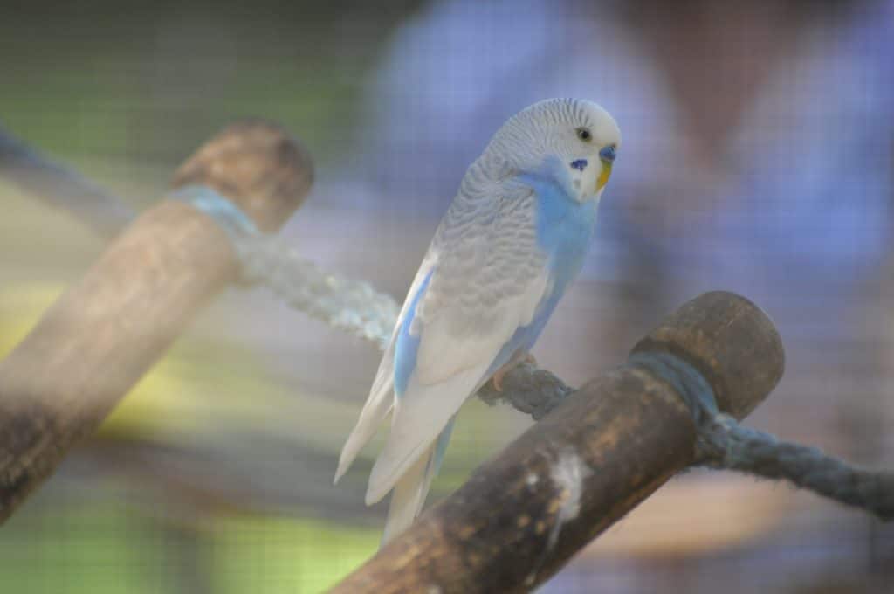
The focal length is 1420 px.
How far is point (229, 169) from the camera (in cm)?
61.1
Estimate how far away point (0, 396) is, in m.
0.51
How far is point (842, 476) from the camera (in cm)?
40.3
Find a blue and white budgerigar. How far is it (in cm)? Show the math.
Position in the image: (485, 288)
Endpoints: (367, 503), (586, 102)
Apparent size = √((586 − 367)² + (503 − 102)²) = 457 px
Real size ≈ 15.5 cm
Distance = focal length × real size ÷ apparent size = 1420 × 15.5 ÷ 457 = 48.2 cm
